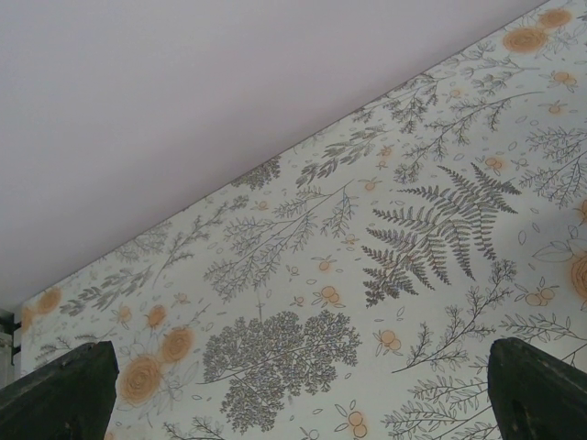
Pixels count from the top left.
Q: In this picture, how far from the camera is the spot at pixel <454, 297>? I need it in centimeters. Number only.
A: 29.5
Q: How far does the camera sit from the spot at pixel <450, 180>? I need it in centimeters. Number only.
A: 34.8
Q: Tell me the distance from the viewpoint to the spot at pixel <514, 263>. I need it in centimeters. Number only.
A: 29.5
Q: Give the depth of the spot at pixel <400, 212> relative to the camera. I need it in centimeters. Number only.
A: 34.6
Q: Estimate how far the spot at pixel <514, 263> lies from the spot at pixel <388, 218> in the physical scene. I need it in centimeters. Number only.
A: 10.3
Q: Which would the camera see as farther away: the spot at pixel <528, 411> or the spot at pixel <388, 218>?
A: spot at pixel <388, 218>
Q: Calculate the distance from the spot at pixel <454, 297> to the spot at pixel <400, 212>. I need it in centimeters. Number only.
A: 8.7
